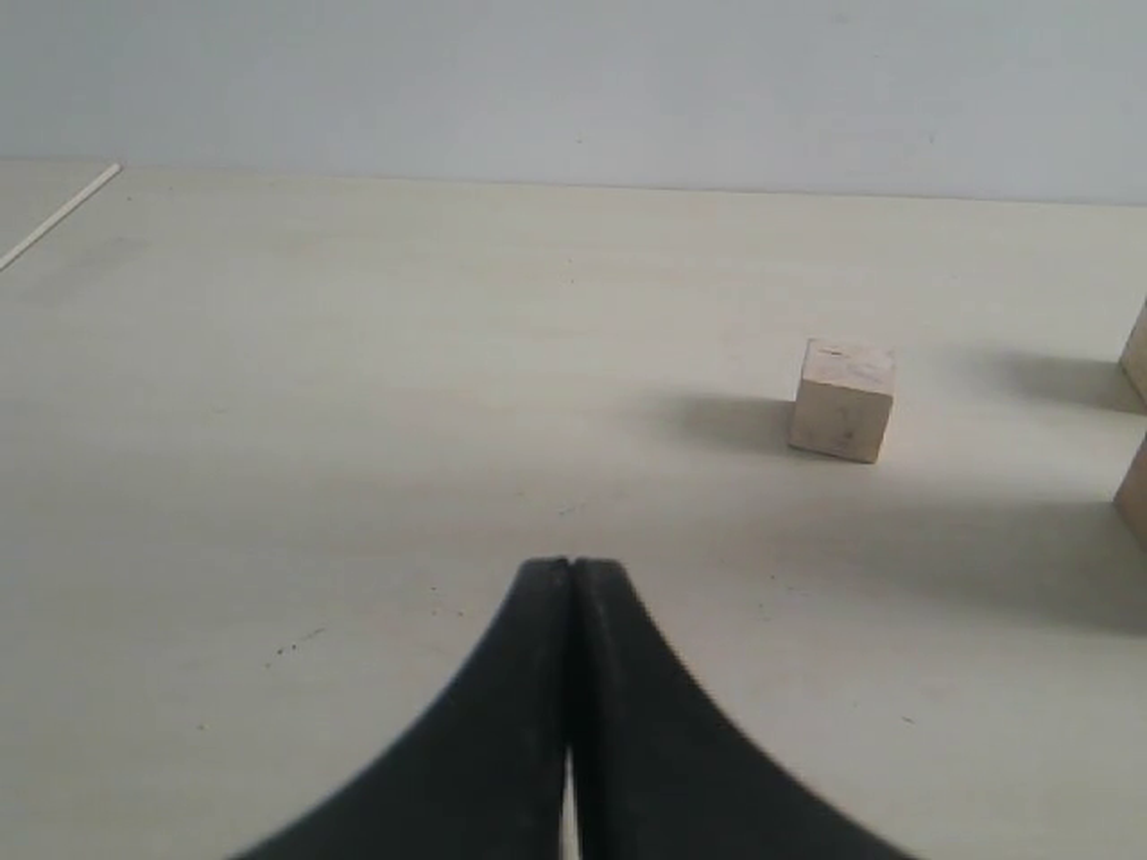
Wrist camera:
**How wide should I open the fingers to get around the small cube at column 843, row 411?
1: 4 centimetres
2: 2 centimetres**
1

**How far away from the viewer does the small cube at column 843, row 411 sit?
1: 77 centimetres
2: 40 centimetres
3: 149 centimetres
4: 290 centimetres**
2

